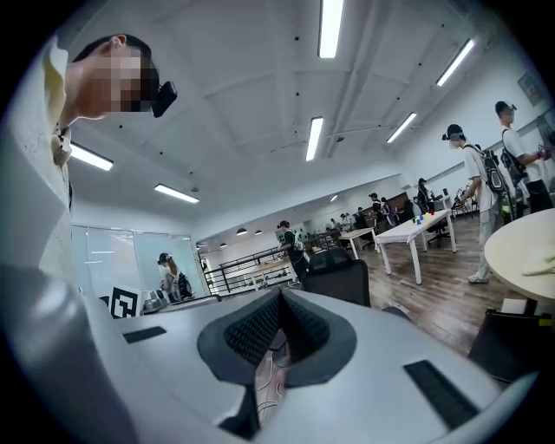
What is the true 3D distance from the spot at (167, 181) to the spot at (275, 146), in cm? 364.4 centimetres.
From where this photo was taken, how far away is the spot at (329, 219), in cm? 636.4 centimetres.
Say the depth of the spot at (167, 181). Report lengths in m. 3.313 metres.
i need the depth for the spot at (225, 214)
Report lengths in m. 4.757 metres.
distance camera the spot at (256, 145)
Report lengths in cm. 349.3 centimetres.
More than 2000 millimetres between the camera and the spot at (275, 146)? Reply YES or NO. YES.
